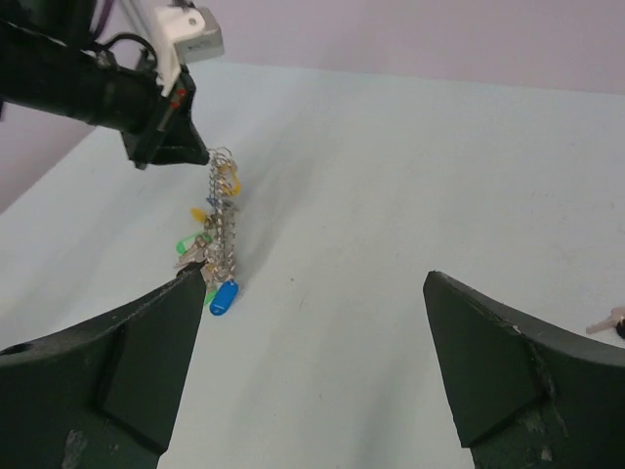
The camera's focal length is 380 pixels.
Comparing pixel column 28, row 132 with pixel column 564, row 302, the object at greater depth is pixel column 28, row 132.
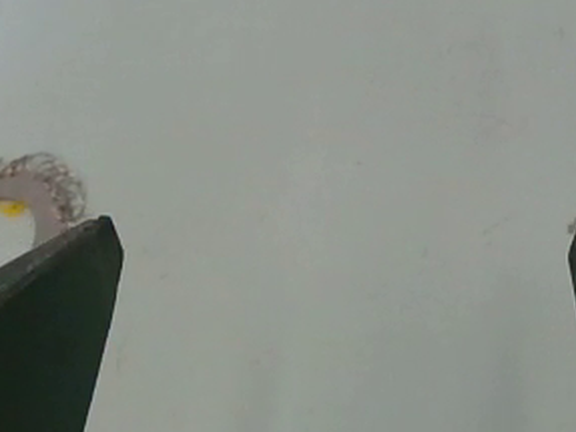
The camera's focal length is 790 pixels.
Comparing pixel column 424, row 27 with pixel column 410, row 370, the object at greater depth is pixel column 424, row 27.
